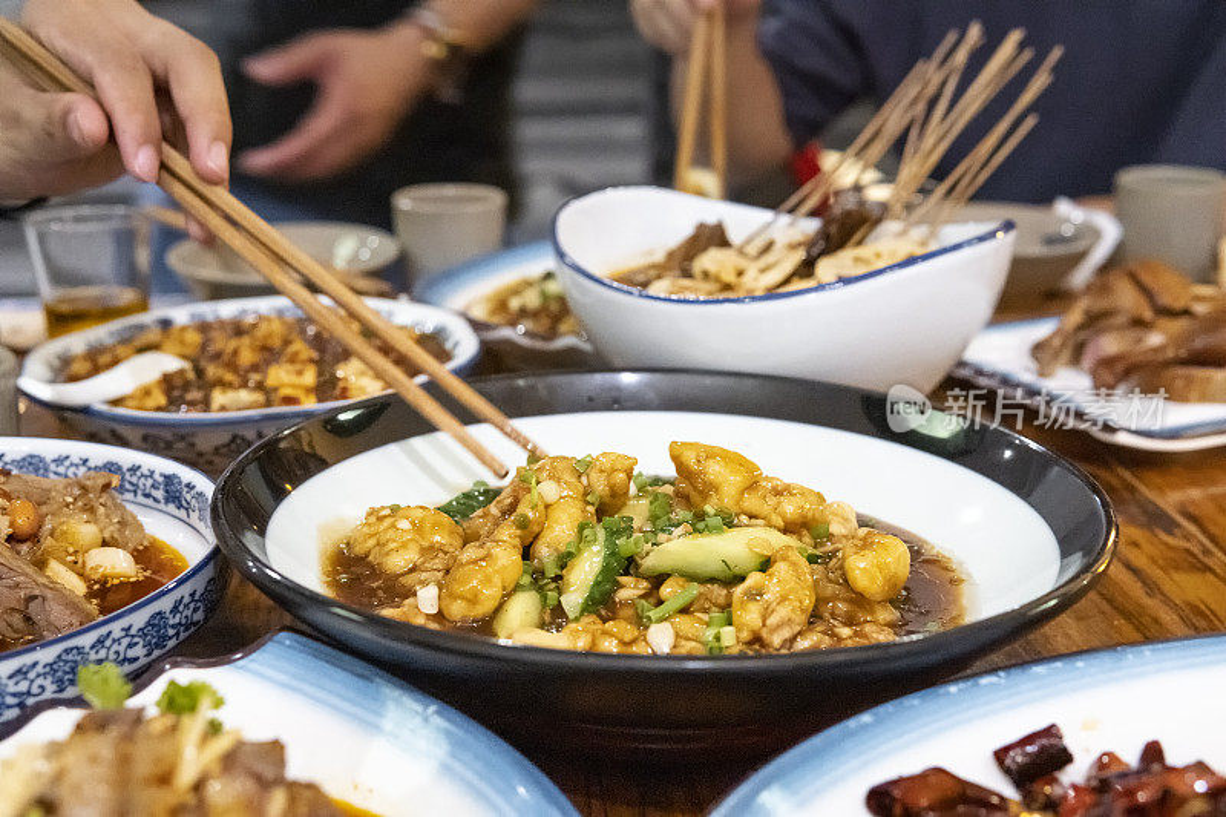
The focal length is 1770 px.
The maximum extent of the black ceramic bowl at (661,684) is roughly 26.9 cm.
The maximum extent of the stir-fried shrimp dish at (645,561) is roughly 22.0 cm.
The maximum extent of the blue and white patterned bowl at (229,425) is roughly 19.3 cm.
